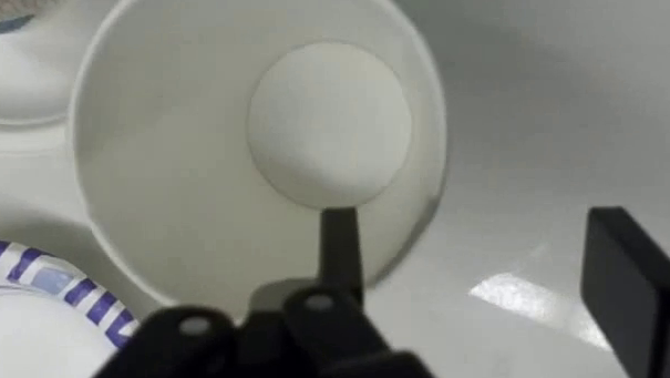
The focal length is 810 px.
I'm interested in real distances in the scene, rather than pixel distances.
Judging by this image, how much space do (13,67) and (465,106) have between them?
0.561 ft

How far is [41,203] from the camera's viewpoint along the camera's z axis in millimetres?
318

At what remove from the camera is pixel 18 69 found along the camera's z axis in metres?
0.31

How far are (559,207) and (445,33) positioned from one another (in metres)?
0.07

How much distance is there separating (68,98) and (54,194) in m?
0.04

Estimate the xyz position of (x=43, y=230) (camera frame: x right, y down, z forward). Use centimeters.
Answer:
(-11.5, 1.6, 31.9)

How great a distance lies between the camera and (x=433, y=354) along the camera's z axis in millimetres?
305

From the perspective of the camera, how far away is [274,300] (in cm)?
13.6

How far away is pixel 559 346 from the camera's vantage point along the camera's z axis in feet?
0.98

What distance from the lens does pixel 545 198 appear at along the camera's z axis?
29.2cm

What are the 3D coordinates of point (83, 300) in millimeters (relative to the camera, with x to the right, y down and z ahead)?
(-89, 40, 288)

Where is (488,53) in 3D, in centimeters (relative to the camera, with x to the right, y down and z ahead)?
(5.4, -4.8, 28.7)

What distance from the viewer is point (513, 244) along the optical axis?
295 millimetres

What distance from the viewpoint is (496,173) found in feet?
0.96

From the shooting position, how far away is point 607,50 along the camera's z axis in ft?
0.92

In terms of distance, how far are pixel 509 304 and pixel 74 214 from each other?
0.556 feet
